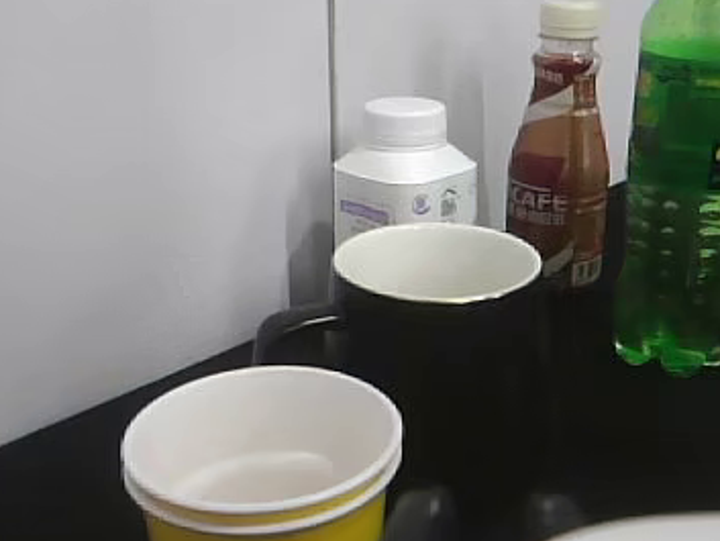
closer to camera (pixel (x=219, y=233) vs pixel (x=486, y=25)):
pixel (x=219, y=233)
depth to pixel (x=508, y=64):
63.0cm
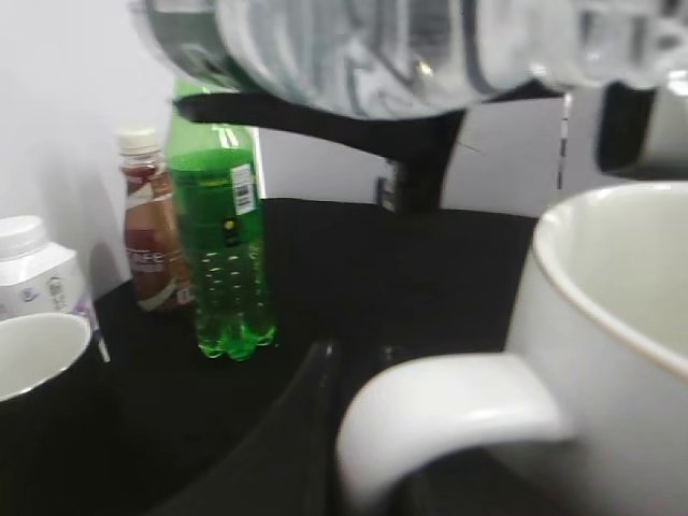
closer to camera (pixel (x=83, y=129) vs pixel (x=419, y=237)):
pixel (x=83, y=129)
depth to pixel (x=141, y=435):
33.9cm
